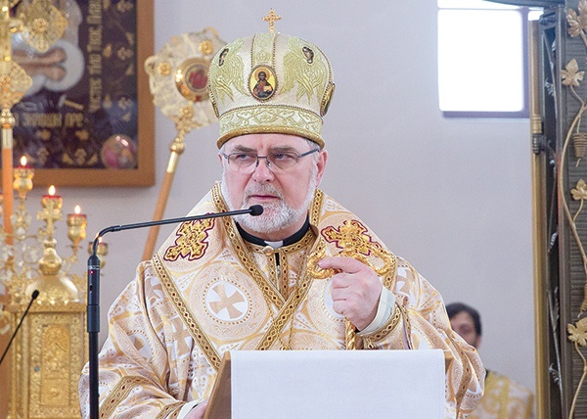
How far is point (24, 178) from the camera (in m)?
11.623
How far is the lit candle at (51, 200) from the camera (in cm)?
1160.7
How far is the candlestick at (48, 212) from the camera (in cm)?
1156.2
